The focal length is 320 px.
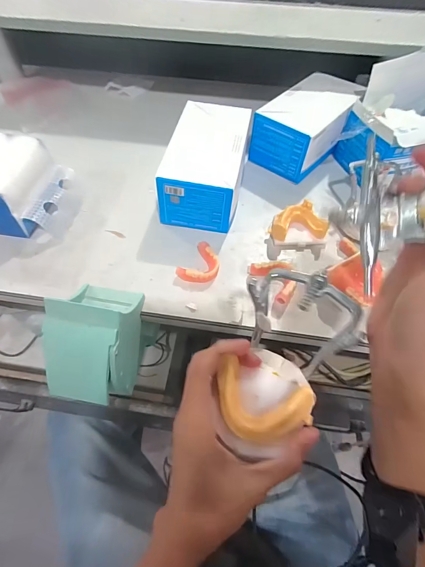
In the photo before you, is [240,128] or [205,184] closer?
[205,184]

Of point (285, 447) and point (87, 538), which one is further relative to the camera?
point (87, 538)

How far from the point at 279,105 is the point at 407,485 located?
0.494 meters

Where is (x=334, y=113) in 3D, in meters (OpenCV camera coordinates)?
(0.181, -0.253, 0.485)

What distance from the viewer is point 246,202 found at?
1.608ft

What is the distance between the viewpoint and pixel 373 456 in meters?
0.261

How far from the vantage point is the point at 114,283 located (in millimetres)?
396

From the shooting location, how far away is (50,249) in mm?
432

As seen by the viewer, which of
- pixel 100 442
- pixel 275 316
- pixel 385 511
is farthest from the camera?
pixel 100 442

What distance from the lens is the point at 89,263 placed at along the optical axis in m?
0.417

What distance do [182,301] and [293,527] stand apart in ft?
1.181

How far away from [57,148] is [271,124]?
1.192ft

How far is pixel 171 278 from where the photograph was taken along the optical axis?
0.412 metres

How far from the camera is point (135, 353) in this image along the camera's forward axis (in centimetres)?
38.5

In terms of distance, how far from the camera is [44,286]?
1.289ft

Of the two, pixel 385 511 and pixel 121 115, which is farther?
pixel 121 115

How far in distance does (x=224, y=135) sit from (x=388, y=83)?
0.863ft

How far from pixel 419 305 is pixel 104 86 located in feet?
2.360

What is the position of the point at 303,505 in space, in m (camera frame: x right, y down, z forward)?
(0.132, 0.324, 0.467)

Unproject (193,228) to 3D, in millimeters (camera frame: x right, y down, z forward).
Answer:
(-27, -78, 451)

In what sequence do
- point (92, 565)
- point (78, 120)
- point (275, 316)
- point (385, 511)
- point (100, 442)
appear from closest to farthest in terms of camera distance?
1. point (385, 511)
2. point (275, 316)
3. point (92, 565)
4. point (100, 442)
5. point (78, 120)

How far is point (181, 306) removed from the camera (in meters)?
0.388

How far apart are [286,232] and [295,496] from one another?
1.293 feet
